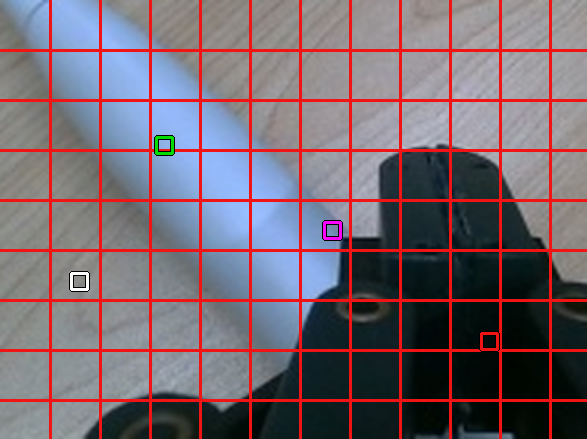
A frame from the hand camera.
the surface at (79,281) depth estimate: 13.2 centimeters
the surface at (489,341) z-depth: 7.8 centimeters
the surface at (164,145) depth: 12.5 centimeters
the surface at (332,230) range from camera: 10.5 centimeters
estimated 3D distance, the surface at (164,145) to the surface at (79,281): 3.1 centimeters
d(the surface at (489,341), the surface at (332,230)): 3.5 centimeters
